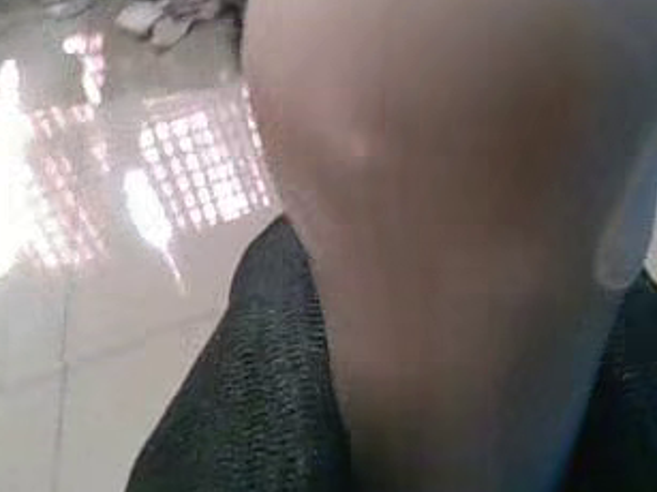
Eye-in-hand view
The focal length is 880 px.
Q: How much distance separates the camera from point (621, 364)?
(A) 0.042 m
(B) 0.066 m
A: (B)
Q: please estimate depth for point (416, 43)
(A) 0.021 m
(B) 0.036 m
(C) 0.061 m
A: (C)
Q: What's the range from the camera to point (289, 326)?
(A) 0.068 m
(B) 0.259 m
(C) 0.133 m
(D) 0.504 m
A: (A)
Q: What depth would a depth sensor at the camera report for point (341, 431)?
(A) 0.065 m
(B) 0.030 m
A: (A)
Q: Please tell me the depth of point (452, 33) as seen from the camera.
(A) 0.194 m
(B) 0.061 m
(C) 0.034 m
(D) 0.109 m
A: (B)
